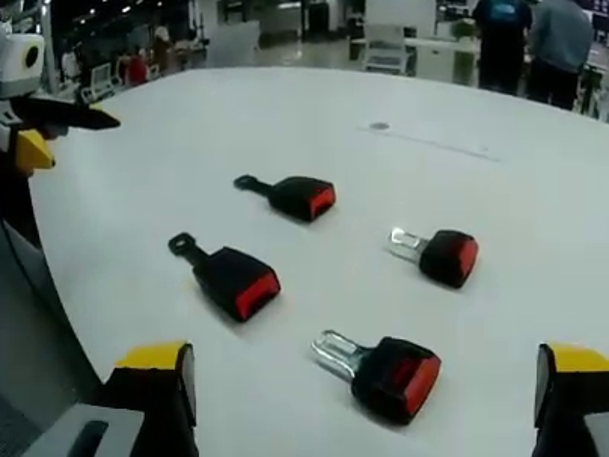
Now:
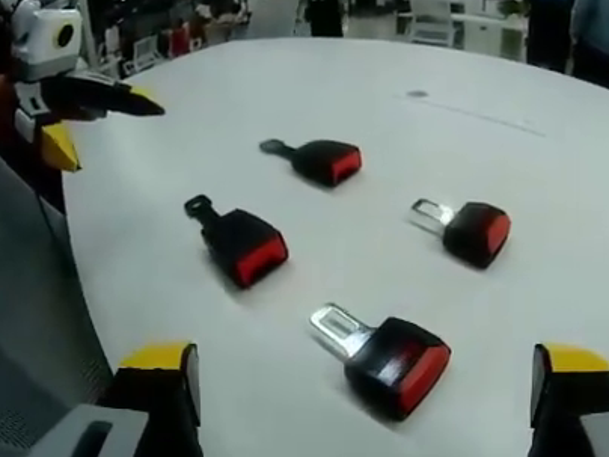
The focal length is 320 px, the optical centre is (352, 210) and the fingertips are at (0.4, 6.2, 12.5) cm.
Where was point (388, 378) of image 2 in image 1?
[392, 389]
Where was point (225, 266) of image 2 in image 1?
[220, 301]
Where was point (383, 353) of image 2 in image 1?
[384, 368]
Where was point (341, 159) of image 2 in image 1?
[317, 195]
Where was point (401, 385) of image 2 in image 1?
[405, 393]
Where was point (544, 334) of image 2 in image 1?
[529, 342]
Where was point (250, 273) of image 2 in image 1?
[248, 307]
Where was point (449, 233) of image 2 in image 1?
[425, 259]
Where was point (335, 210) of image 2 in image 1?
[315, 243]
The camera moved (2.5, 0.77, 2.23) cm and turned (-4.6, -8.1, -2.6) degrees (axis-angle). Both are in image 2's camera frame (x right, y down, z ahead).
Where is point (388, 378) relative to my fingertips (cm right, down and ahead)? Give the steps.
Match in image 1: (392, 389)
Lens distortion: large, but it has little effect on this depth
Corrected for the turn = (392, 389) rotated by (4.6, 8.1, 2.6) degrees = (429, 363)
Disparity in x = 429 - 388 = 41 px
Pixels from centre = 429 - 352 = 77 px
Depth = (focal length * move right - pixels from centre * move ahead) / disparity = (320 * 2.5 - 77 * 2.23) / 41 = (800 - 171.71) / 41 = 628.29 / 41 = 15.3 cm
Right of the camera ≈ 1.9 cm
Down from the camera ≈ 9.0 cm
From the fingertips = (right, down, depth) - fingertips = (1.9, 9.0, 15.3) - (0.4, 6.2, 12.5) = (1.5, 2.8, 2.8) cm
Would the fingertips close on that exact spot? no
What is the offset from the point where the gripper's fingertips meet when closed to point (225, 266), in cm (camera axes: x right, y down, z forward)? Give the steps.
Match in image 1: (220, 301)
Lens distortion: too large to triangulate
Estimated depth ≈ 23.5 cm
Right of the camera ≈ -10.0 cm
Down from the camera ≈ 4.4 cm
From the fingertips = (right, down, depth) - fingertips = (-10.0, 4.4, 23.5) - (0.4, 6.2, 12.5) = (-10.4, -1.8, 11.0) cm
Would the fingertips close on that exact spot? no
